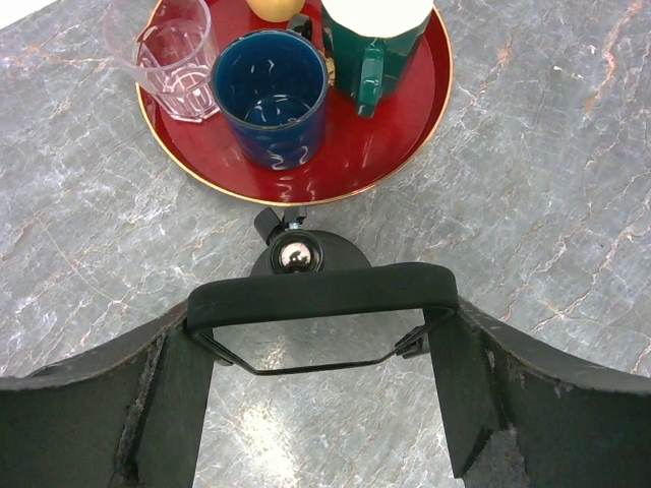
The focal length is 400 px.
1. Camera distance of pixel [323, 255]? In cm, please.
18.4
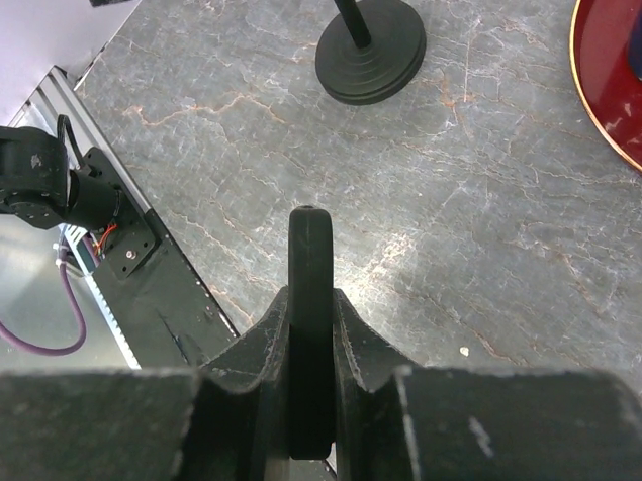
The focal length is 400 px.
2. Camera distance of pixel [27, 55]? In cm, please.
59.7
